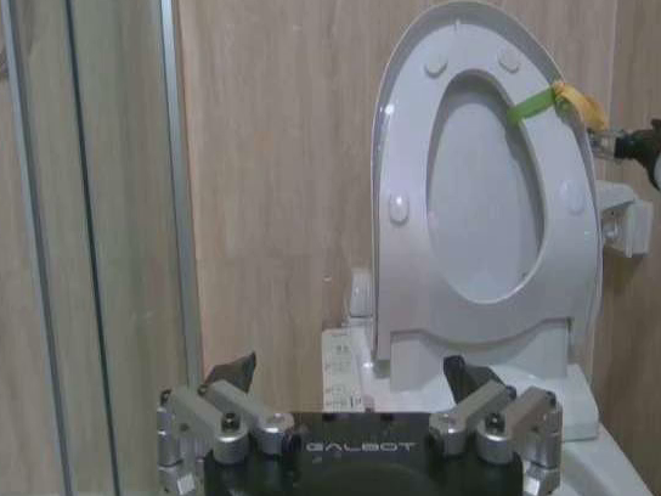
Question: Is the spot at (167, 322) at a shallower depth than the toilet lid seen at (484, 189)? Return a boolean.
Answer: false

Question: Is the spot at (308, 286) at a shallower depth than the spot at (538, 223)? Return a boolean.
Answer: false

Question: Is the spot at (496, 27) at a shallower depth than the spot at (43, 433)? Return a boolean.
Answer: true

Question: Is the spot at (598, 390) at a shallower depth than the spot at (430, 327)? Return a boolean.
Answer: false

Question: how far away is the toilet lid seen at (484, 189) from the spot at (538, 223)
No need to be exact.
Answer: 4 inches

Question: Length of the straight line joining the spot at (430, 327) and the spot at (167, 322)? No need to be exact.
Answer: 23 inches

